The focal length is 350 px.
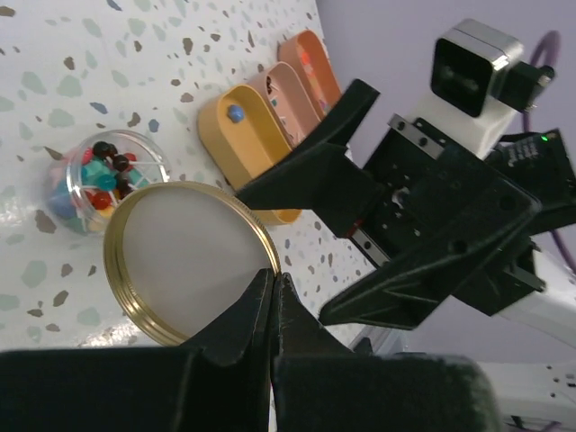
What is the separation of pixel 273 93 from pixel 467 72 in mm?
397

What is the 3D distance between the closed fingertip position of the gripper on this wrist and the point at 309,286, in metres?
0.427

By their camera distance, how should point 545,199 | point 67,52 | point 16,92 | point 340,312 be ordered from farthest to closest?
point 67,52 → point 16,92 → point 545,199 → point 340,312

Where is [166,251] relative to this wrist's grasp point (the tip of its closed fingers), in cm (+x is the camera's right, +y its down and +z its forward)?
(-5.0, -0.9, 1.2)

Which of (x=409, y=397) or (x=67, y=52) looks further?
(x=67, y=52)

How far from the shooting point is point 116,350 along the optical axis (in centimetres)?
3.3

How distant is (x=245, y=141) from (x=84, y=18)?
220mm

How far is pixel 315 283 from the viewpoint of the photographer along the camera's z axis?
0.581 meters

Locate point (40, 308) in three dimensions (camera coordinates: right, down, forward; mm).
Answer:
(-197, 69, 270)

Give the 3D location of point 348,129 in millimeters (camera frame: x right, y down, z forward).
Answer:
(37, -61, 239)

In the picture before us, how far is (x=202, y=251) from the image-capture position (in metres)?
0.155

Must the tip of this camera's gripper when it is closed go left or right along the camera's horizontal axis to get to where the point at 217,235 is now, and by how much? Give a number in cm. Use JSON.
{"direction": "left", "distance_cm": 2.5}

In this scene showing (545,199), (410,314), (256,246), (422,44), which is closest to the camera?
(256,246)

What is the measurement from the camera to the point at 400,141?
0.792 ft

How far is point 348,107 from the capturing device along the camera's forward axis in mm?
237

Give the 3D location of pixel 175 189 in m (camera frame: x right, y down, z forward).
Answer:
(-0.049, -0.012, 0.146)

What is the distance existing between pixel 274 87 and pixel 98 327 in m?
0.421

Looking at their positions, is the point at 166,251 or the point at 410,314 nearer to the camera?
the point at 166,251

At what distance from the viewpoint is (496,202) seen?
0.180 meters

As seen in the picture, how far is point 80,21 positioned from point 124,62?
0.048 meters

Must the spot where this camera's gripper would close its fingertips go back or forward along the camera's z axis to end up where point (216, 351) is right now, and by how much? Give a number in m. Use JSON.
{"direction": "back", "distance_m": 0.080}

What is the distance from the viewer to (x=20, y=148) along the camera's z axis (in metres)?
0.274

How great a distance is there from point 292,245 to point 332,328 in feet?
0.574

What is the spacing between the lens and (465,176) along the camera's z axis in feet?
0.664

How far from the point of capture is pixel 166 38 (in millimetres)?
407

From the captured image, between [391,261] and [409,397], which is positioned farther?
[391,261]

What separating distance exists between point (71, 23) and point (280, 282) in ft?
1.137
